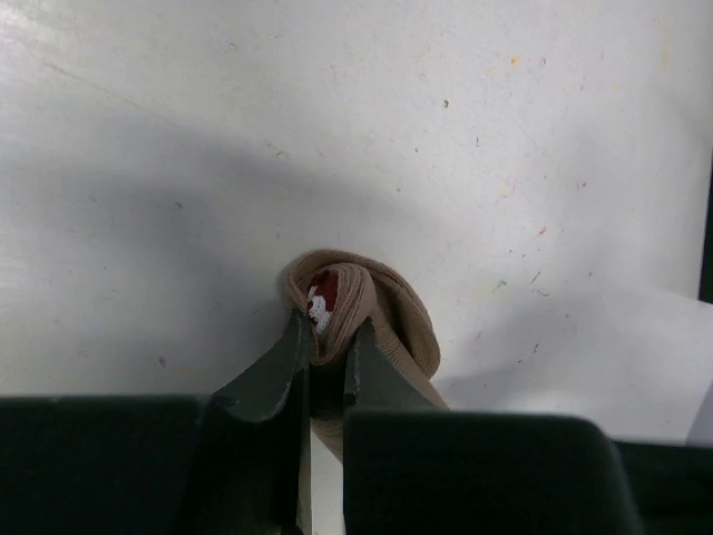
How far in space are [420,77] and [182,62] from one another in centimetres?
8.7

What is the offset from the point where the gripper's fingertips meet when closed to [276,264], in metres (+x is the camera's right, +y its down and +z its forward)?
(-0.022, -0.020, 0.005)

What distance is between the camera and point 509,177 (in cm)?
21.2

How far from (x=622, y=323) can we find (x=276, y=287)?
0.987 ft

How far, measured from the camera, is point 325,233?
0.16 meters

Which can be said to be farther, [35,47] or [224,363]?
[224,363]

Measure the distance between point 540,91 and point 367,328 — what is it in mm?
155

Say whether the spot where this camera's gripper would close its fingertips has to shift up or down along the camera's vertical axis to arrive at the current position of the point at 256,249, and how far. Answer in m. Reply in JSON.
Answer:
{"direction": "up", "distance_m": 0.025}

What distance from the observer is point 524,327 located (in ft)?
0.85

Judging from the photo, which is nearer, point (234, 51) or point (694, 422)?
point (234, 51)

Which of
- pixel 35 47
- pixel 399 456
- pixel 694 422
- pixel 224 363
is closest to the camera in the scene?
pixel 399 456

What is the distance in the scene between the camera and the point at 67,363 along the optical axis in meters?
0.13

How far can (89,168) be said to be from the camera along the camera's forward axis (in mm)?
115

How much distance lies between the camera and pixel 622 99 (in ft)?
0.81

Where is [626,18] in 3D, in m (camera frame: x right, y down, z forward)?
(0.143, -0.132, 0.226)

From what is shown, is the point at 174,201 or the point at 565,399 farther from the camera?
the point at 565,399

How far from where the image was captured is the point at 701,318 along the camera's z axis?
1.476 feet

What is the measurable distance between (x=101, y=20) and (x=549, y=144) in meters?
0.20

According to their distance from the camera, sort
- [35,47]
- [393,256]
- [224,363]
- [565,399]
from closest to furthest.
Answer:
[35,47] → [224,363] → [393,256] → [565,399]

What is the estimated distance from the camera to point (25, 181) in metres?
0.11

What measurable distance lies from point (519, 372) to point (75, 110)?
0.26 metres

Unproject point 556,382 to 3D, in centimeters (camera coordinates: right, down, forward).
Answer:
(14.2, 7.9, 30.5)

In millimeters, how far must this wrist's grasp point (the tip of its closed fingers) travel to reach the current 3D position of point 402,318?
29

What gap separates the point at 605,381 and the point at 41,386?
0.38 m

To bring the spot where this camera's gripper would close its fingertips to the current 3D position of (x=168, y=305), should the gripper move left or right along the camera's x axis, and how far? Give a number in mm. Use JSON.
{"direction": "left", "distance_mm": 53}

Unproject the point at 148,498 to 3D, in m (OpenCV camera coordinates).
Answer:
(-0.014, 0.016, 0.030)

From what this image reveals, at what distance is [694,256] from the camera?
38.7cm
